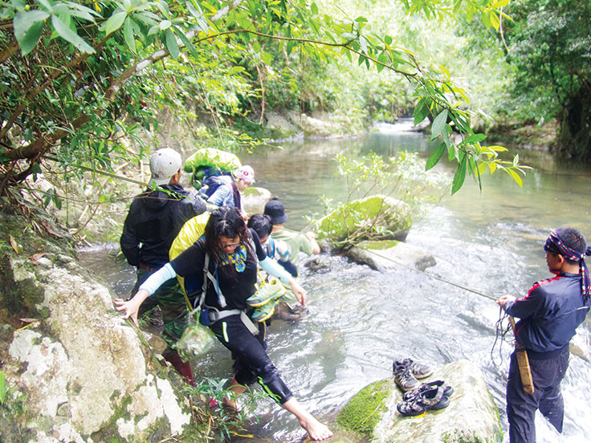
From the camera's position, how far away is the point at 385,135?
37.2 metres

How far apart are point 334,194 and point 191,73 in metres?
8.02

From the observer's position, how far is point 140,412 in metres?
2.38

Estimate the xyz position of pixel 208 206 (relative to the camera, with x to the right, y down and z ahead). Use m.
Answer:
(-0.74, -0.13, 3.84)

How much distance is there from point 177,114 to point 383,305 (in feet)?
11.4

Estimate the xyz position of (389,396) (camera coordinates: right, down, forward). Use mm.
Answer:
(664, 1241, 3180)

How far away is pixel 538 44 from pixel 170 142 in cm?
1131

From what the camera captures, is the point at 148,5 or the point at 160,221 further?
the point at 160,221

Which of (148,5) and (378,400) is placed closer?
(148,5)

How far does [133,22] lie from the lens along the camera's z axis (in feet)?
4.44

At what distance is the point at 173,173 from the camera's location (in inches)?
140

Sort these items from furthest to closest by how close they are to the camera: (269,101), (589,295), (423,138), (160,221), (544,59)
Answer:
(423,138) → (269,101) → (544,59) → (160,221) → (589,295)

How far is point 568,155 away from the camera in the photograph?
1954 cm

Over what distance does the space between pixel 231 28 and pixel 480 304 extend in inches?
183

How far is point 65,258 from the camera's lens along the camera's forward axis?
8.82ft

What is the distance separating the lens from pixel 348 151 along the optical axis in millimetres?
22387

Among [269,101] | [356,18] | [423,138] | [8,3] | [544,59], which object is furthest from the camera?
[423,138]

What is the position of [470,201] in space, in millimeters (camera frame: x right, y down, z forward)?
(4697, -552, 11891)

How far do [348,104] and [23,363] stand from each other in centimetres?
2204

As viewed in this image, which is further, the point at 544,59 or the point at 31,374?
the point at 544,59

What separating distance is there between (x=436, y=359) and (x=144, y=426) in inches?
126

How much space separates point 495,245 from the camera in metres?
8.26

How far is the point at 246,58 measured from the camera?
200 inches
